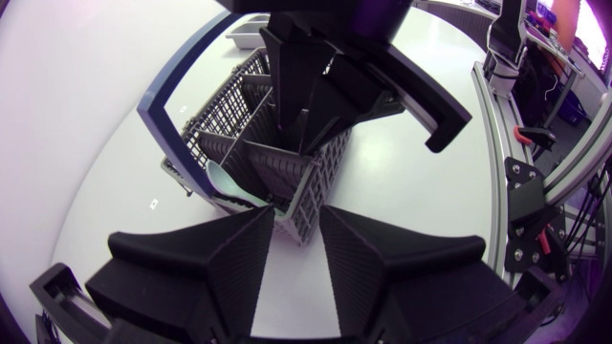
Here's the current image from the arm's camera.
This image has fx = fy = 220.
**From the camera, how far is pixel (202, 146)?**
24 cm.

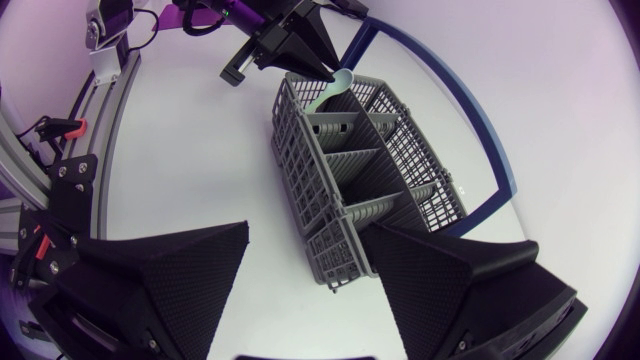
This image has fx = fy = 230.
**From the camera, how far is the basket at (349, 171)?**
24 cm.

